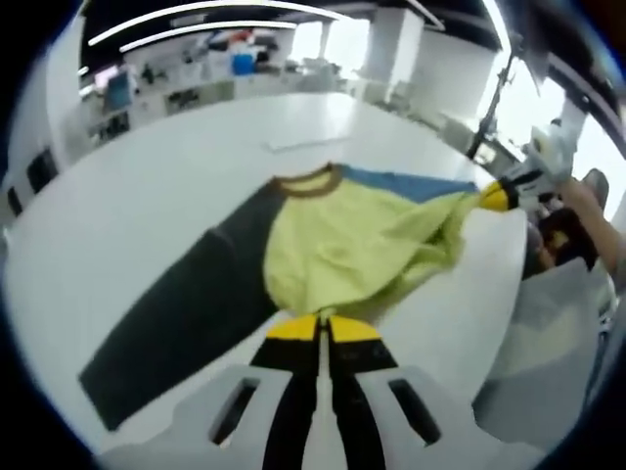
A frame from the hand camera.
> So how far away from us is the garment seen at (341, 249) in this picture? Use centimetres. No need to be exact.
26 cm.
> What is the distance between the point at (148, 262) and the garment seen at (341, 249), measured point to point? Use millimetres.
267 mm.
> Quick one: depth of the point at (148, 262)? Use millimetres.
209 mm.
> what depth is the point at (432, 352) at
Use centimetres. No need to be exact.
19 cm.
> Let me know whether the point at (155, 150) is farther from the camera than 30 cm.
Yes.
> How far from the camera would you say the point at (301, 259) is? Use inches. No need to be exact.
10 in.
